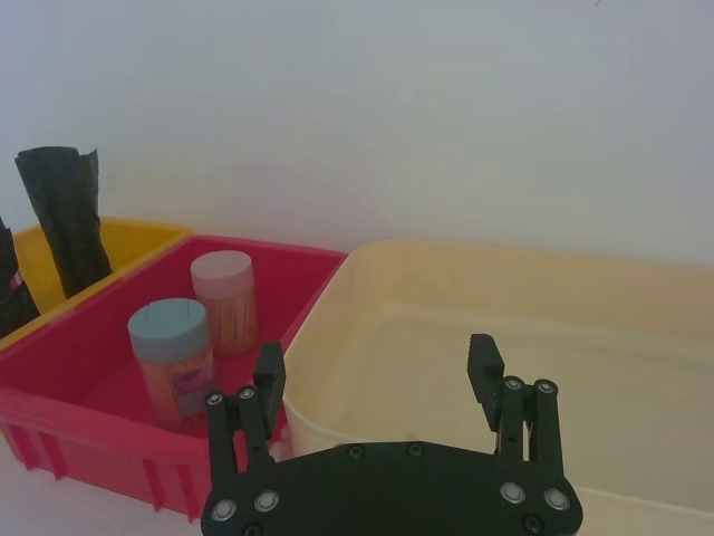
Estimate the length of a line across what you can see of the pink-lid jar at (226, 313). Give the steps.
True span ≈ 8.6 cm
Edge pixels: (220, 252), (231, 352)
Span in the image = √((231 − 220)² + (352 − 252)²) = 101 px
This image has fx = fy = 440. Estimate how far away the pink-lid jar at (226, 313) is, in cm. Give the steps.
Depth = focal length × true span / span in the image = 440 × 8.6 / 101 = 37.5 cm
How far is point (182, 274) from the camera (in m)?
0.43
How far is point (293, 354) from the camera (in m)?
0.27
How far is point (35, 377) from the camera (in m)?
0.29
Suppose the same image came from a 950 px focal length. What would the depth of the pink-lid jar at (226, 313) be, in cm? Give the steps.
Depth = focal length × true span / span in the image = 950 × 8.6 / 101 = 80.9 cm
